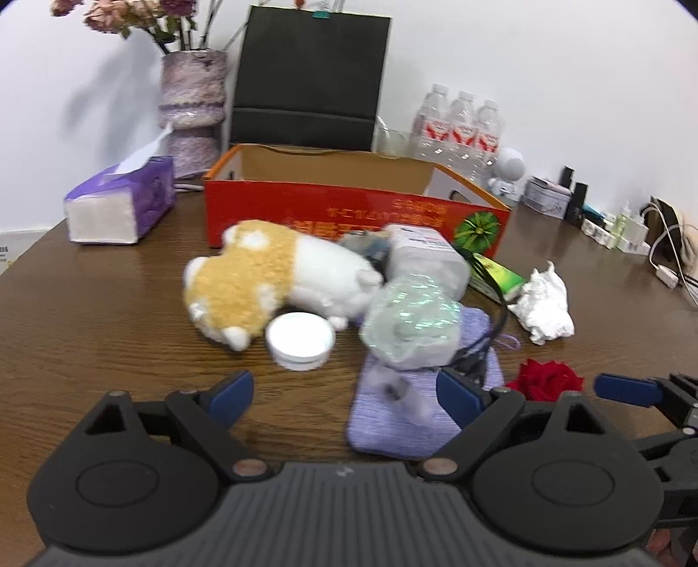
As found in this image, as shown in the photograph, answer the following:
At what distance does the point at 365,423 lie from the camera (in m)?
0.167

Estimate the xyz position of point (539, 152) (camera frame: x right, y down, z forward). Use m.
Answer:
(0.508, -0.368, 0.690)

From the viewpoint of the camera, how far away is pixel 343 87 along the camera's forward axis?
487mm

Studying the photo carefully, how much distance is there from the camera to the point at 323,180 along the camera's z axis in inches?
20.45

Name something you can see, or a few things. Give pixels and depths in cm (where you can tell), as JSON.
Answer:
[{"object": "shiny crumpled bag", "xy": [410, 327], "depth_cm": 17.9}, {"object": "white lid", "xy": [301, 340], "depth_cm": 20.0}, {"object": "purple tissue box", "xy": [118, 210], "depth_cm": 27.4}, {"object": "clear tub", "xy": [423, 257]}, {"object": "open red cardboard box", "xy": [349, 218], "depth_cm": 32.3}, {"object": "lilac pouch", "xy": [402, 419], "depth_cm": 17.1}]

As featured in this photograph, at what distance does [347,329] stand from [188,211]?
296 millimetres

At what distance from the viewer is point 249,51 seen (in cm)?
42.9

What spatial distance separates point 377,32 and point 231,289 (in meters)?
0.524

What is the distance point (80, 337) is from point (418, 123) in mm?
687

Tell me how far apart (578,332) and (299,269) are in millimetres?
285

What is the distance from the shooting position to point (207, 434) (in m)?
0.070

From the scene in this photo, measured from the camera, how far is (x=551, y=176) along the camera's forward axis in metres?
0.729

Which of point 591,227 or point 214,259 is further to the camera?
point 591,227

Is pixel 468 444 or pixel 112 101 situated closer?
pixel 468 444

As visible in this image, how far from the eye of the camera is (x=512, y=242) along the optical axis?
46.2 centimetres

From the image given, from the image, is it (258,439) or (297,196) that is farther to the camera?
(297,196)

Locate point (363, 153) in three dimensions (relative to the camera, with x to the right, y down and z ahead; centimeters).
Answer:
(2.8, -22.8, 50.1)

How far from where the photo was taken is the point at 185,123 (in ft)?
1.535
